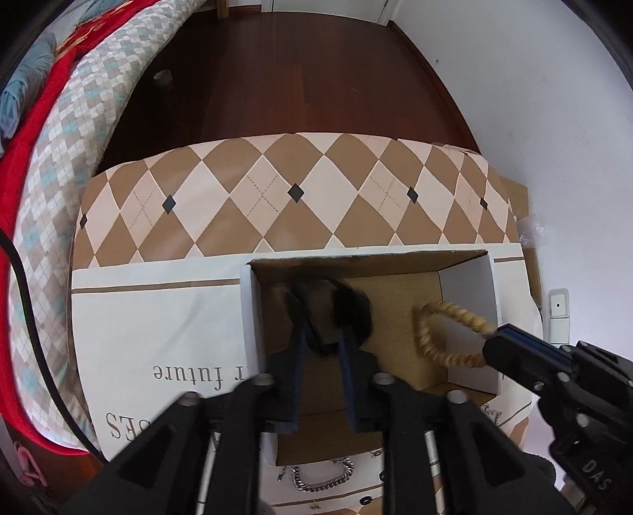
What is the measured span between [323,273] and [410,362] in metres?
0.118

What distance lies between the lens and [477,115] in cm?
74.0

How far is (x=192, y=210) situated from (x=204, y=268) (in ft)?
0.177

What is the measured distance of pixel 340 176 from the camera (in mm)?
221

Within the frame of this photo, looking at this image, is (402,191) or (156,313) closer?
(156,313)

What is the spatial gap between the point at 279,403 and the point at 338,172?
205mm

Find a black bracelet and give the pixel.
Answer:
(352, 309)

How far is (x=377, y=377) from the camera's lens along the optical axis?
0.079 metres

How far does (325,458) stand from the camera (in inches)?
4.28

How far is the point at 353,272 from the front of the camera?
183 mm

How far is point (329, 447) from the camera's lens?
12.0 centimetres

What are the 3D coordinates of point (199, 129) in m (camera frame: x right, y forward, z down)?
(-0.418, 0.680, -0.489)

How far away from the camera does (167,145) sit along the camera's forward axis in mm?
650

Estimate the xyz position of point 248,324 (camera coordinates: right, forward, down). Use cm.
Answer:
(-3.5, 11.8, 2.8)

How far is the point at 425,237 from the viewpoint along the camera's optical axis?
0.739 ft

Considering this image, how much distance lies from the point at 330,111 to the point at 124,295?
0.898 meters

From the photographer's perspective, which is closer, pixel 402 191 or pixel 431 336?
pixel 431 336

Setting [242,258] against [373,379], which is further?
[242,258]
